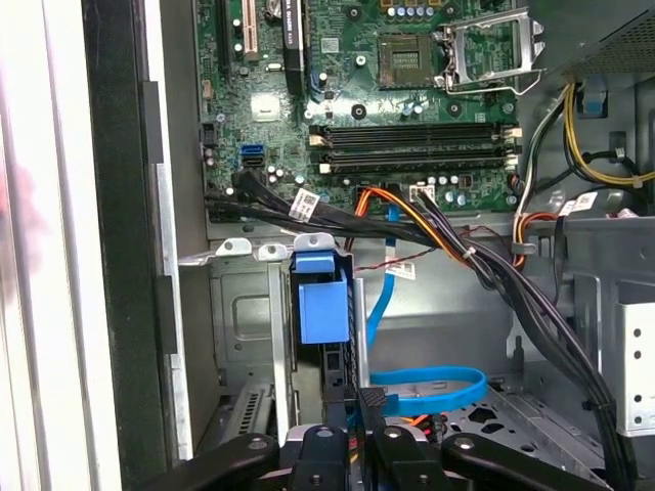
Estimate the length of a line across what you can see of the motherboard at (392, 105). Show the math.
Real size ~ 24.2 cm
Edges: (201, 105), (515, 105)
Size in pixels = 515 - 201 = 314 px
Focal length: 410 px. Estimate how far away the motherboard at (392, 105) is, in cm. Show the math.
Distance from the camera = focal length * real size / size in pixels = 410 * 24.2 / 314 = 31.6 cm
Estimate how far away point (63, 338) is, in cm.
15.8
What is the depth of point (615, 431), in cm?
20.4
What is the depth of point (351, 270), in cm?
18.7
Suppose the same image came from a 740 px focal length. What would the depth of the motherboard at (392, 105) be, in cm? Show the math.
Distance from the camera = focal length * real size / size in pixels = 740 * 24.2 / 314 = 57.0 cm
